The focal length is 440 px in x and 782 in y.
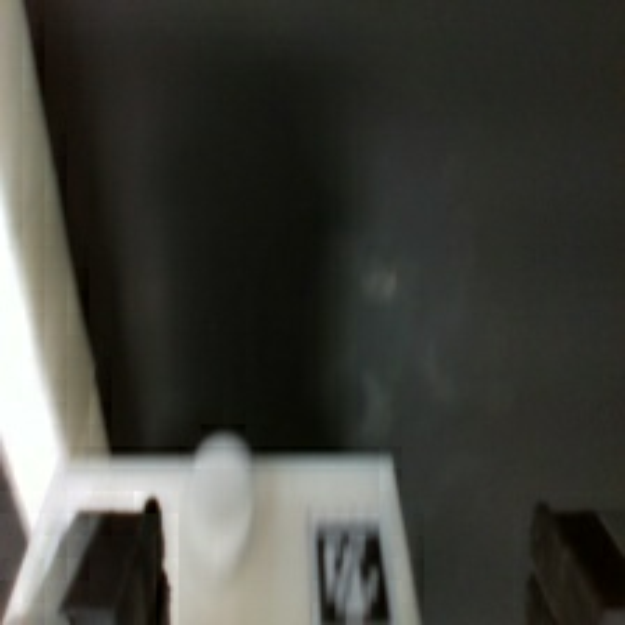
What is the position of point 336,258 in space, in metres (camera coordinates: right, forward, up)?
(0.008, 0.185, 0.012)

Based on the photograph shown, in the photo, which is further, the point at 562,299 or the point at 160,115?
the point at 562,299

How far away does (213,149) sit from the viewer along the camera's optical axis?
0.17 m

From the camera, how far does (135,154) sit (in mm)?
165

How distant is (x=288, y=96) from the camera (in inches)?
6.47

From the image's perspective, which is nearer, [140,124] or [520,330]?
[140,124]

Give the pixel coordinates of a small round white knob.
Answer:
(224, 495)

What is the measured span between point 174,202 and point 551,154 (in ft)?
0.50

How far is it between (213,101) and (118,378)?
0.08 m

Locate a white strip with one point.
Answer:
(34, 280)

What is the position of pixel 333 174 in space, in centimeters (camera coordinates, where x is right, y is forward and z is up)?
(0.7, 17.5, 3.0)

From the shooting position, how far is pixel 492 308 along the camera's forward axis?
199mm

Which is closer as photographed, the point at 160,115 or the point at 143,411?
the point at 160,115

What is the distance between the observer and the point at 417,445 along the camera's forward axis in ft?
0.72

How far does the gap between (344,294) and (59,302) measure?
11.3 cm

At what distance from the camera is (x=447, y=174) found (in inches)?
7.04

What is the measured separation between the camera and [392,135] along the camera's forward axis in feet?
0.56

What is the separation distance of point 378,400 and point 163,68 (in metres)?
0.12

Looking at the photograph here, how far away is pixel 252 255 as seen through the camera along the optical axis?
0.18m
